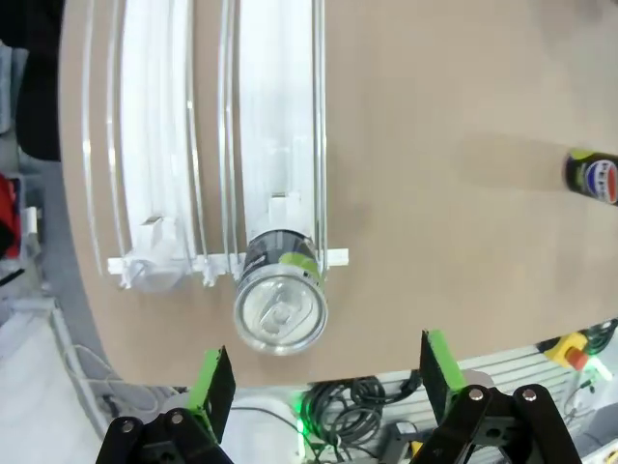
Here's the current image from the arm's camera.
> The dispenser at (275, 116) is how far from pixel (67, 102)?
0.22 m
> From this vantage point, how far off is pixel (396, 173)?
0.33 m
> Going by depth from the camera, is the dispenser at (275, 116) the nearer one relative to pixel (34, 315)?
Yes
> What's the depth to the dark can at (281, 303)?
0.20 m
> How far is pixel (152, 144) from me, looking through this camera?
0.29 m
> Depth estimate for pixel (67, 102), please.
0.27 m
